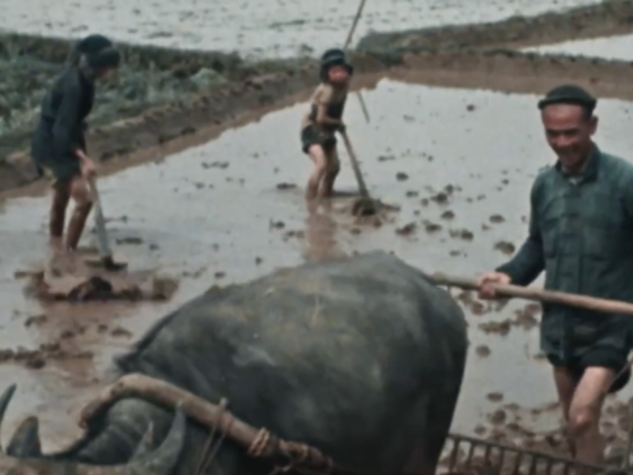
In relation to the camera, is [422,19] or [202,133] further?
[422,19]

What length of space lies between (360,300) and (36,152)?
539 centimetres

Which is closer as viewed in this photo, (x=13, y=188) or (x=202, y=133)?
(x=13, y=188)

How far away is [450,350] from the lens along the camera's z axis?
5557mm

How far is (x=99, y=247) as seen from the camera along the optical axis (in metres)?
10.3

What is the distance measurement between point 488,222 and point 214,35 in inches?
429

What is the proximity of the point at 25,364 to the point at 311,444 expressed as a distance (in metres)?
3.38

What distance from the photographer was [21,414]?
7.26 meters

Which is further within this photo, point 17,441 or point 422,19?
point 422,19

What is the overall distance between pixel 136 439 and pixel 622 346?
6.76 feet

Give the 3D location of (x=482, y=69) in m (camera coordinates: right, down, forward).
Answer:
(1.89, -1.92, 18.62)

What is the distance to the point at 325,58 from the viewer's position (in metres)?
11.5

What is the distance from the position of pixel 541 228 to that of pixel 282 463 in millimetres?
1658

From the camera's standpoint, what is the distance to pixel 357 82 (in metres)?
18.1

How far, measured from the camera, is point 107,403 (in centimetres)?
462

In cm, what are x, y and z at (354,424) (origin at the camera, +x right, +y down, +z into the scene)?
(12, 58, 508)

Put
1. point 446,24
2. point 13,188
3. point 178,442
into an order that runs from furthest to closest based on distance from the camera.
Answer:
point 446,24, point 13,188, point 178,442

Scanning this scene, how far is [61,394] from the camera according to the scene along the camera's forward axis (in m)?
7.59

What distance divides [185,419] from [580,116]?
6.16 feet

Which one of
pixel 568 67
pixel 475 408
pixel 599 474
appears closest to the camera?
pixel 599 474

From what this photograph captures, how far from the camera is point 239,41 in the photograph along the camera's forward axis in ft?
68.9

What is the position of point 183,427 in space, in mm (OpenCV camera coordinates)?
(-356, 510, 4395)

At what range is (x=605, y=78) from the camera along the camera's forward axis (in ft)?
58.9
